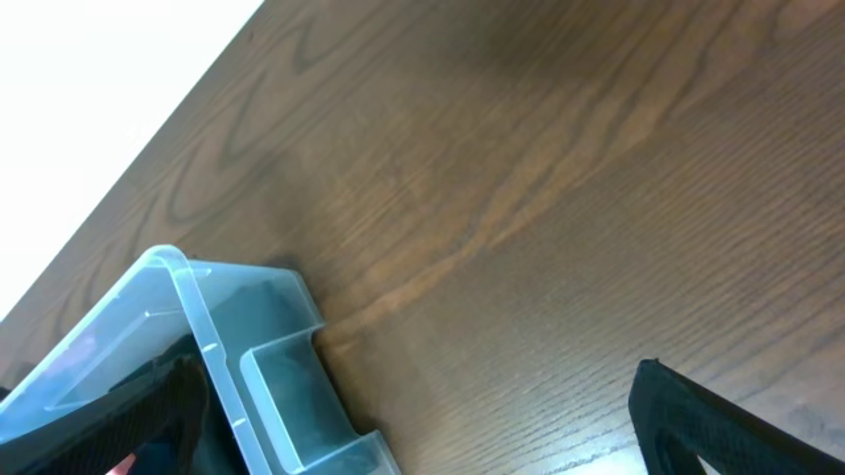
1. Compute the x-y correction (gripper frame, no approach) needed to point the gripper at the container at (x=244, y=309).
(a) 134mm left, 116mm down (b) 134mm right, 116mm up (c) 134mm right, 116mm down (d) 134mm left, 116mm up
(a) 134mm left, 116mm down
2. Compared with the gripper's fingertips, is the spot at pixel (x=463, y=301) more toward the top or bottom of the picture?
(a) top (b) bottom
(a) top
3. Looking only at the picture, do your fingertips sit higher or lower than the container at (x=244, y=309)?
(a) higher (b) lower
(b) lower
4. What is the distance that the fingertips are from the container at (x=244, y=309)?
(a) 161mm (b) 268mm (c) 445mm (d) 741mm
(b) 268mm
